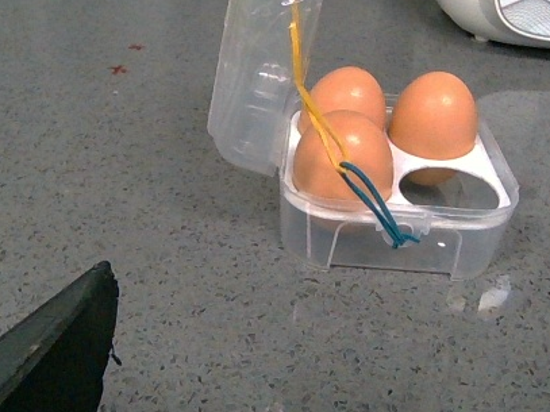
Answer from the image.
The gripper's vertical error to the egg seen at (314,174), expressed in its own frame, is 4 cm down.
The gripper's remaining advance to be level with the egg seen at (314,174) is 11 cm.
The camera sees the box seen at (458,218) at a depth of 21 cm.
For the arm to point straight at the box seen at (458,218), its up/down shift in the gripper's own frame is 5 cm down.
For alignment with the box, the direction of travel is right.
